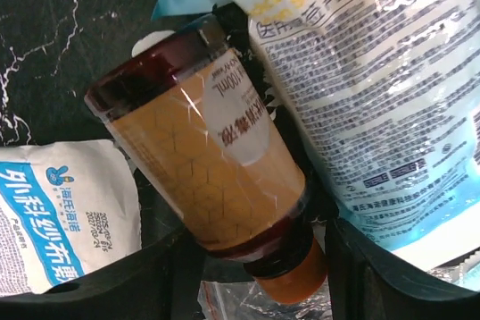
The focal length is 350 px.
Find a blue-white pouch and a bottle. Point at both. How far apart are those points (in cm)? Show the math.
Blue-white pouch: at (388, 60), depth ≈ 10.4 cm
Bottle: at (180, 106), depth ≈ 8.9 cm
Difference in the image plane ≈ 6.0 cm
Depth difference = 10.4 - 8.9 = 1.5 cm
Total distance = sqrt(difference in the image plane^2 + depth difference^2) = sqrt(6.0^2 + 1.5^2) = 6.2 cm
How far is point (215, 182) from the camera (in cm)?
9.9
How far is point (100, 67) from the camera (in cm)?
12.7
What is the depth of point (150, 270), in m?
0.086
